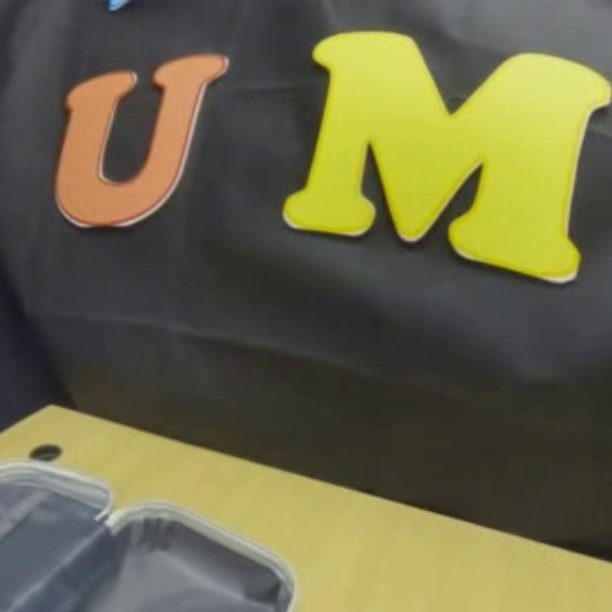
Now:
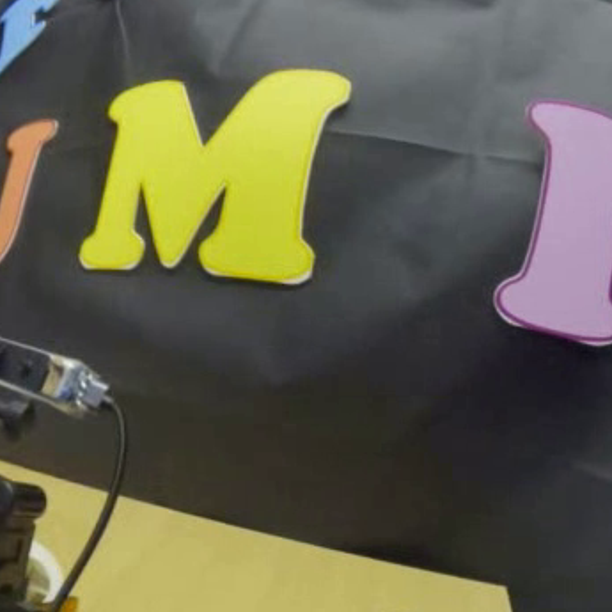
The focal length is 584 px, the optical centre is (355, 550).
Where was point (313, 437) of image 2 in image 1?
[545, 434]
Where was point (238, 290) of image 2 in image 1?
[491, 278]
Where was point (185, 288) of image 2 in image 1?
[425, 267]
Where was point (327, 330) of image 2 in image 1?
[587, 335]
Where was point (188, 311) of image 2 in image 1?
[430, 292]
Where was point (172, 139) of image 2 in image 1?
[408, 99]
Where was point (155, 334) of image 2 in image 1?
[390, 311]
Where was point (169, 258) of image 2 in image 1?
[409, 230]
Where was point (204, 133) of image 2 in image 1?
[450, 101]
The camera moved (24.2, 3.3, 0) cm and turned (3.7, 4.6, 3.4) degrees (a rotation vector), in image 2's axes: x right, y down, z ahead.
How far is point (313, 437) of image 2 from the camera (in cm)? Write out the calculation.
In image 1: (545, 434)
Lens distortion: too large to triangulate
Depth ~ 77.0 cm
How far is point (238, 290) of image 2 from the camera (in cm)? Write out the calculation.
In image 1: (491, 278)
Lens distortion: too large to triangulate
Depth ~ 67.5 cm
